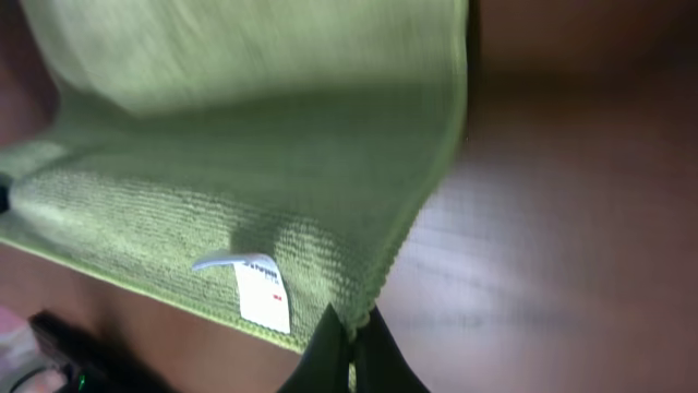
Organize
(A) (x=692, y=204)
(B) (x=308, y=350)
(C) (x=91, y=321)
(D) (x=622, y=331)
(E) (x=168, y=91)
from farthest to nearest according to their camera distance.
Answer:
(C) (x=91, y=321) > (E) (x=168, y=91) > (D) (x=622, y=331) > (A) (x=692, y=204) > (B) (x=308, y=350)

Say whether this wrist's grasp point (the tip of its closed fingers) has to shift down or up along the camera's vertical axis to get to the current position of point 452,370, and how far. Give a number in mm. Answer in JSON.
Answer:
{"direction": "down", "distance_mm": 53}

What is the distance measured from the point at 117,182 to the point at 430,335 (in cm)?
17.8

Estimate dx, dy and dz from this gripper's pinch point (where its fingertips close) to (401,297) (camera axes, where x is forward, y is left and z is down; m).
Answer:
(0.082, -0.028, 0.016)

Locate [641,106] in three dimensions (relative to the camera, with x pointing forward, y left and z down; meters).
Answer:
(0.107, -0.091, -0.027)

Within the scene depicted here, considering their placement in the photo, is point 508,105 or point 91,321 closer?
point 508,105

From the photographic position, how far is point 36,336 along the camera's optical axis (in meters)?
0.51

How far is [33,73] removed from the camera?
29.3 centimetres

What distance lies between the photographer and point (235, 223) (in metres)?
0.14

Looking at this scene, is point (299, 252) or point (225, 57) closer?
point (299, 252)

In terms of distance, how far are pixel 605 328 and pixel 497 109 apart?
93 mm

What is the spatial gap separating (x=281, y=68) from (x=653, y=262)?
0.16m

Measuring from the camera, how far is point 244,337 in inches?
10.35

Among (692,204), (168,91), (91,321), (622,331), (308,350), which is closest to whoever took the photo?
(308,350)

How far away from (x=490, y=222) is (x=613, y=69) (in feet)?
0.21

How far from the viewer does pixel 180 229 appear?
151 millimetres

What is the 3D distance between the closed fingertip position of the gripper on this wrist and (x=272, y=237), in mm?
42

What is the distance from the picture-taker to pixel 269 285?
0.12 meters

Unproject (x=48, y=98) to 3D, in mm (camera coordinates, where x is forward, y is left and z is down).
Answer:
(292, 248, -80)

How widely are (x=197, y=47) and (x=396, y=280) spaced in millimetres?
157

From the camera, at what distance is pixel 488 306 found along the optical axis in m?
0.15

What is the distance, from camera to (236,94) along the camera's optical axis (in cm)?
18.0

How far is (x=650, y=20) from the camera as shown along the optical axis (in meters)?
0.10

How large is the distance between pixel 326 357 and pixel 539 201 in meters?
0.10

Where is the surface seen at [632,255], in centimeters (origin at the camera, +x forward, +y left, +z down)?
(12.1, -9.9, 2.1)

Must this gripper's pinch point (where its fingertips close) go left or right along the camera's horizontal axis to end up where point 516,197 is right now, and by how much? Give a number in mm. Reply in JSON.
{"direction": "right", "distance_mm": 65}
